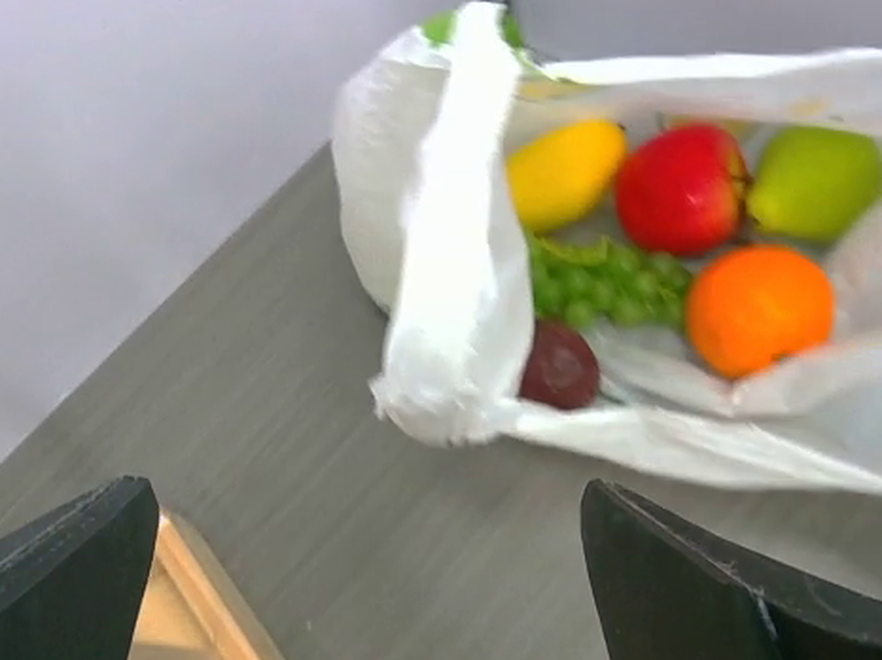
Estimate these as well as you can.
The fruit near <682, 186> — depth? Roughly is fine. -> ~44 cm
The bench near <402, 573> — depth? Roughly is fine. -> ~45 cm
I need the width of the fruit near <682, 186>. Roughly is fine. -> ~7 cm
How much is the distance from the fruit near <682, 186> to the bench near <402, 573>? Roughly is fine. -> ~29 cm
